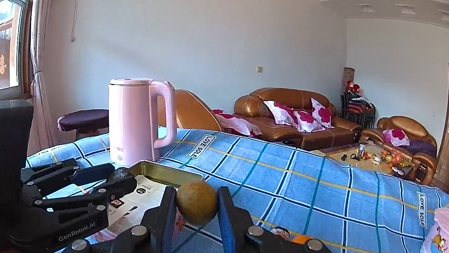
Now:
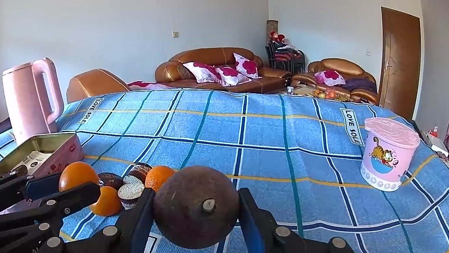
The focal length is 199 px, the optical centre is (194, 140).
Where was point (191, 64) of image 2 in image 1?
[271, 103]
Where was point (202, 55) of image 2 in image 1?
[282, 95]
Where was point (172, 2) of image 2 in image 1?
[259, 36]
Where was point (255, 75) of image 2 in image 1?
[329, 124]
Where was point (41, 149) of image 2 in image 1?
[148, 175]
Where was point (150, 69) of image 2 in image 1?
[231, 99]
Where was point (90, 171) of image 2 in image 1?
moved
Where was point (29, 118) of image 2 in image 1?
[133, 137]
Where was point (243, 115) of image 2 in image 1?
[348, 189]
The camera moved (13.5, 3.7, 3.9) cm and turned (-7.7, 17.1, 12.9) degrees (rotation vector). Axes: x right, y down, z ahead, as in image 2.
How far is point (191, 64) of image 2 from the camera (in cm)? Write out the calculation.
In image 1: (271, 103)
Lens distortion: too large to triangulate
Estimated depth ≈ 236.0 cm
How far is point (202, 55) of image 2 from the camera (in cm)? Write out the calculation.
In image 1: (282, 95)
Lens distortion: too large to triangulate
Estimated depth ≈ 266.7 cm
